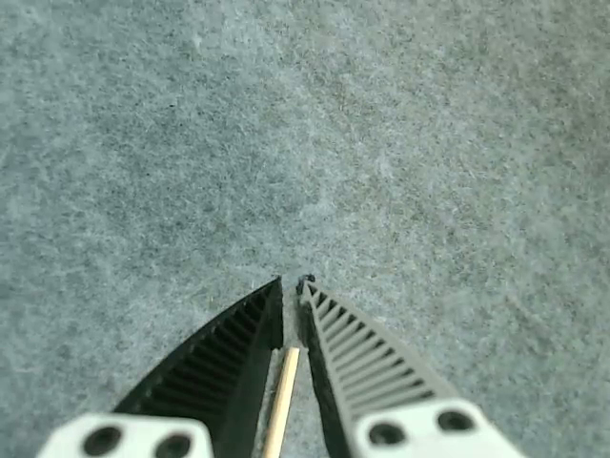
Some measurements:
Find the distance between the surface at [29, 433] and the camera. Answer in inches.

5.1 in.

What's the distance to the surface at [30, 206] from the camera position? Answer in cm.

14.0 cm.

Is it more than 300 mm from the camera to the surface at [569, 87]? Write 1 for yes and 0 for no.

0

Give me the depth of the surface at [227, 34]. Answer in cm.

16.8 cm.

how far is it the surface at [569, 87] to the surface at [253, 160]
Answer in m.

0.168 m.

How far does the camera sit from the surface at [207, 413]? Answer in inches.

3.3 in.

